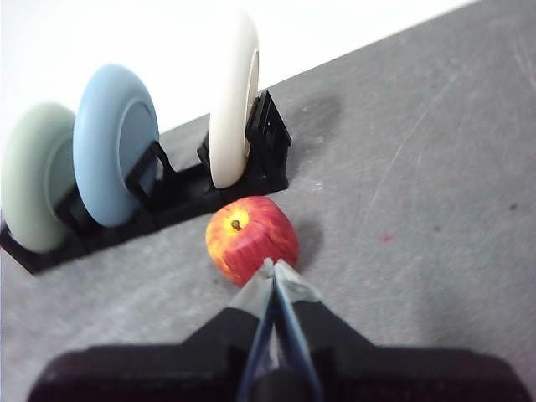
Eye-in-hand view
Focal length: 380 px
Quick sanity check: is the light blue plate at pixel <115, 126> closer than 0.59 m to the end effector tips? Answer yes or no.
yes

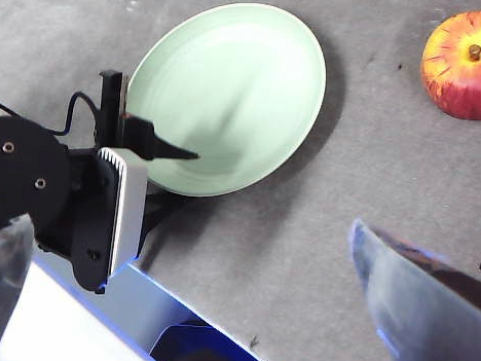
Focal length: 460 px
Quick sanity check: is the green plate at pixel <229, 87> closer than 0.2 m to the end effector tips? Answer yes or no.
no

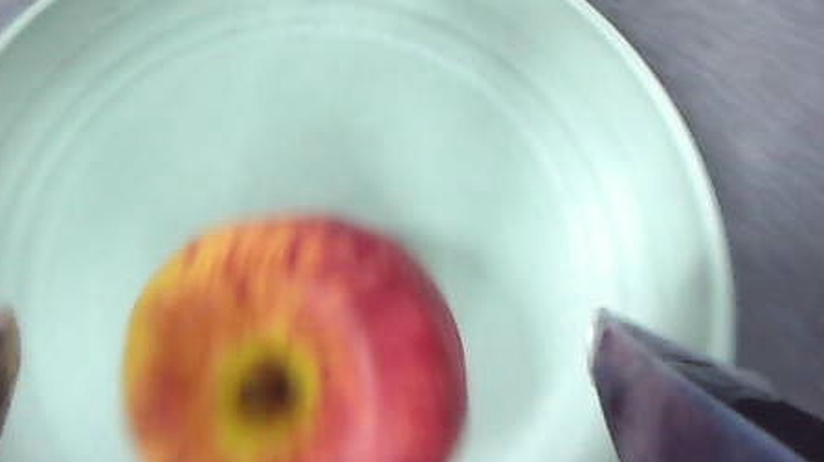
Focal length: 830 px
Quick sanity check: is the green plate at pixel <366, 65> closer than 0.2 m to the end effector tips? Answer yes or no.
yes

